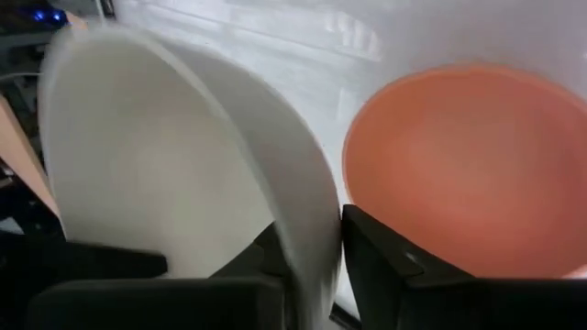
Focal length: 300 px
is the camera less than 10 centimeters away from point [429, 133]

no

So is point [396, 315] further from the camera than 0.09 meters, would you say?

no

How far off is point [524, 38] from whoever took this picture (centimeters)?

about 18.6 centimeters

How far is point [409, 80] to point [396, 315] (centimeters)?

about 20.3 centimeters

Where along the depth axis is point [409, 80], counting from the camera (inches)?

about 8.9 inches

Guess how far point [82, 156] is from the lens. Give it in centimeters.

about 14.9 centimeters

